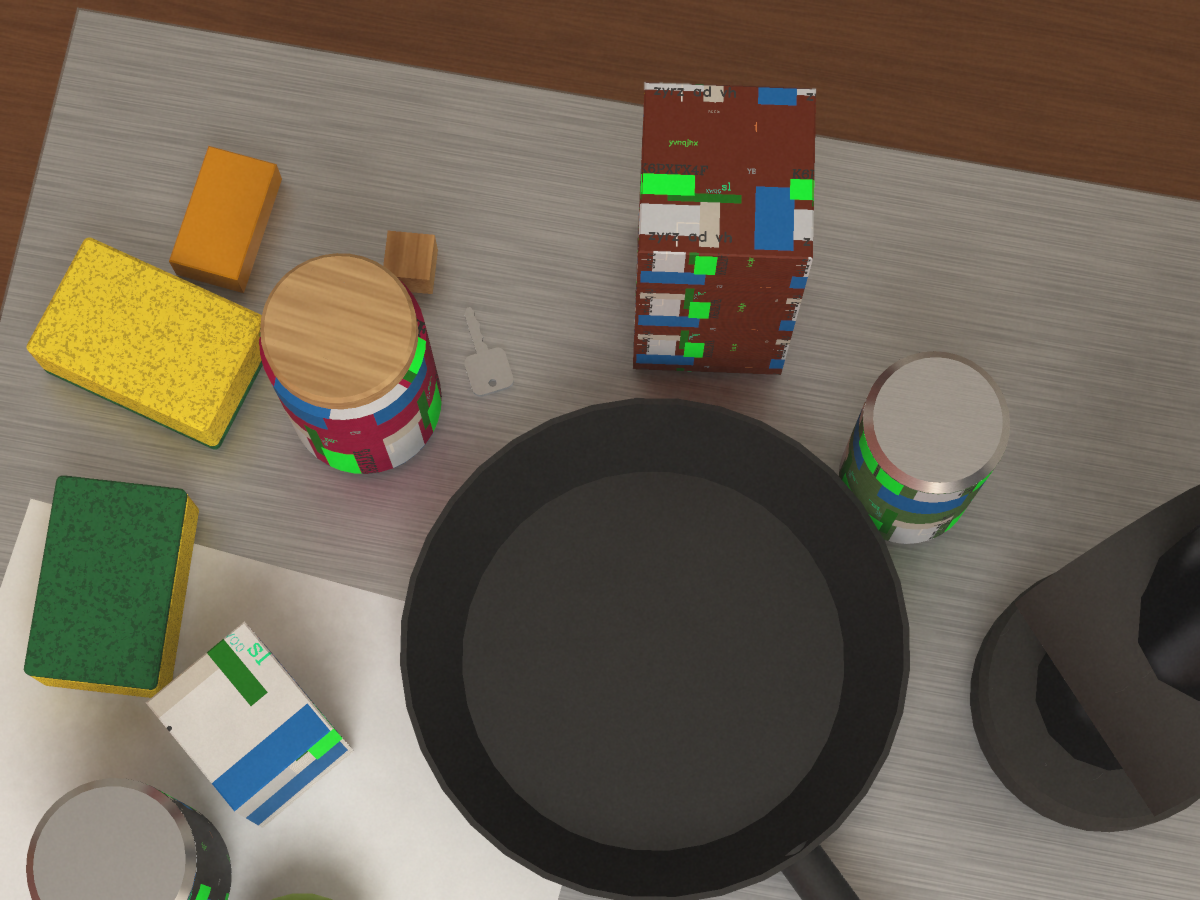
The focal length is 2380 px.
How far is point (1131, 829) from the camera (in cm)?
113.6
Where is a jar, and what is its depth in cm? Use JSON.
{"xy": [351, 362], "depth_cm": 105.8}
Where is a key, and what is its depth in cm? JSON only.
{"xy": [486, 363], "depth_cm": 119.4}
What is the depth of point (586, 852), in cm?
112.3
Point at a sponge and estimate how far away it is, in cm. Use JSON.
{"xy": [150, 343], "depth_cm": 115.8}
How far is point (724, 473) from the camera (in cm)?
117.2
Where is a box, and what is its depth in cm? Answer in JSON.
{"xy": [225, 219], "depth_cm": 119.1}
